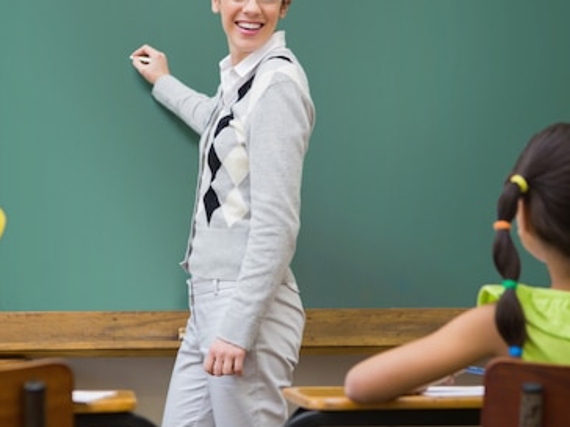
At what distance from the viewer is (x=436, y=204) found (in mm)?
3212

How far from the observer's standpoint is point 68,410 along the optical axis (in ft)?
5.01

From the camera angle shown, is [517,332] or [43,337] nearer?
[517,332]

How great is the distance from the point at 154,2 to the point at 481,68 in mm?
977

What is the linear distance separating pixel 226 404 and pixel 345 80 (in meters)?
1.11

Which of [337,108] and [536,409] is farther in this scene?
[337,108]

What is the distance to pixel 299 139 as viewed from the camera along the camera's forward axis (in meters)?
2.59

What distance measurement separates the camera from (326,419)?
1.79 meters

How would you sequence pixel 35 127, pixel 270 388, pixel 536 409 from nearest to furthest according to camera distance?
pixel 536 409 < pixel 270 388 < pixel 35 127

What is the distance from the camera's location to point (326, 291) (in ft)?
10.3

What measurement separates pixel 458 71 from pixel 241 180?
94 centimetres

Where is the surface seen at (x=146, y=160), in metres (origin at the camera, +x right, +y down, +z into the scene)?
(-0.39, -0.15, 3.12)

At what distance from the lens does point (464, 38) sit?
3289 mm

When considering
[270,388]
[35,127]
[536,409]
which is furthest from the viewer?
[35,127]

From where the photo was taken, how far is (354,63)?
3225 mm

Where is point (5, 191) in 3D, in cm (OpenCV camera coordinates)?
(-79, -6, 307)

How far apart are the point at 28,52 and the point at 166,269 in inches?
29.1

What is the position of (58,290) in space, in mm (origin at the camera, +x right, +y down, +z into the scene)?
(-628, 214, 3053)

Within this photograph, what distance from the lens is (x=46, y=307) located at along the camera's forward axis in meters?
3.04

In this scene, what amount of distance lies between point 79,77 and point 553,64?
1388mm

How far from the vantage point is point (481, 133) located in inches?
128

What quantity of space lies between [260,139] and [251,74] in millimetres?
224
